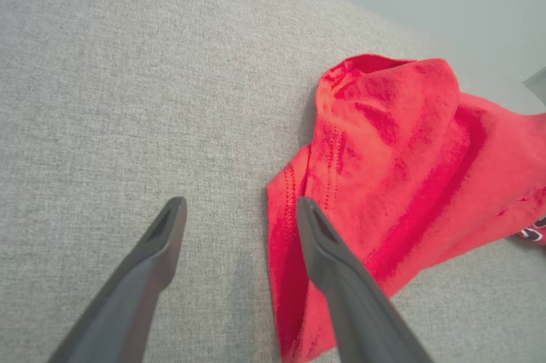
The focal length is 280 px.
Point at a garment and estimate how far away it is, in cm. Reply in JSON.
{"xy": [398, 170], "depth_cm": 16.9}
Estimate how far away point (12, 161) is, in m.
0.12
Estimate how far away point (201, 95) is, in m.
0.17
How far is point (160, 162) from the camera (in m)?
0.15
